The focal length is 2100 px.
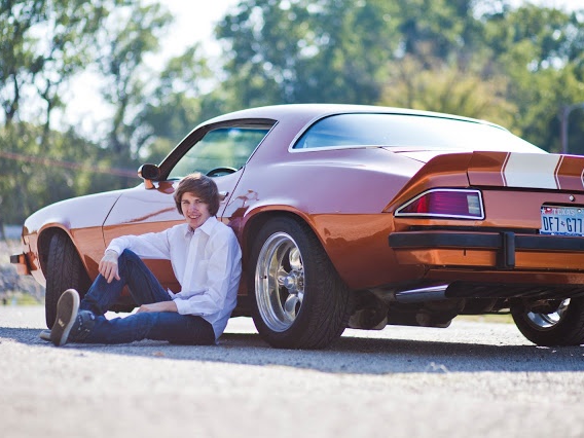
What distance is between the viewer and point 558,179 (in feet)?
36.0

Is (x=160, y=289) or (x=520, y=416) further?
(x=160, y=289)

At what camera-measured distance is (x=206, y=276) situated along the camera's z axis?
12.5 m

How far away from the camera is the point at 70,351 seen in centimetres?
1065

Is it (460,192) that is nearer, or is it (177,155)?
(460,192)

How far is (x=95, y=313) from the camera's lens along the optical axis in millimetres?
12025

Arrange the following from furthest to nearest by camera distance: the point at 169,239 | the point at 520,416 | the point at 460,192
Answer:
the point at 169,239, the point at 460,192, the point at 520,416

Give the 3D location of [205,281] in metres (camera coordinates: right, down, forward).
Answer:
(-0.52, 0.37, 12.53)

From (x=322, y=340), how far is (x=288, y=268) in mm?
683

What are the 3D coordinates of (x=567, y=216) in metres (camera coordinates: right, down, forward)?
(1.46, -0.01, 11.14)

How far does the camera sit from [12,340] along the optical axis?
40.5 ft

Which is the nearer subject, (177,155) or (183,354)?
(183,354)

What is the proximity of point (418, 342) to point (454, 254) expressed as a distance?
15.2ft

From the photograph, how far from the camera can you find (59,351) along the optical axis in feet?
34.7

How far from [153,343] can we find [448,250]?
284cm

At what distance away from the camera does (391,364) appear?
1059cm

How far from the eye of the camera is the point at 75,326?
1146 cm

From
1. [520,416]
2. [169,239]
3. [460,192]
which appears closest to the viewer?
[520,416]

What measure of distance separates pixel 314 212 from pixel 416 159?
0.72 meters

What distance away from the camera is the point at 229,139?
1438 centimetres

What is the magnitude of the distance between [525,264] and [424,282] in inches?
21.2

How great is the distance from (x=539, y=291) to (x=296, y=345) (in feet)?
4.50

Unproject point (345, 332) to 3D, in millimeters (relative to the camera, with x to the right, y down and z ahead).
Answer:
(491, 1034, 19145)
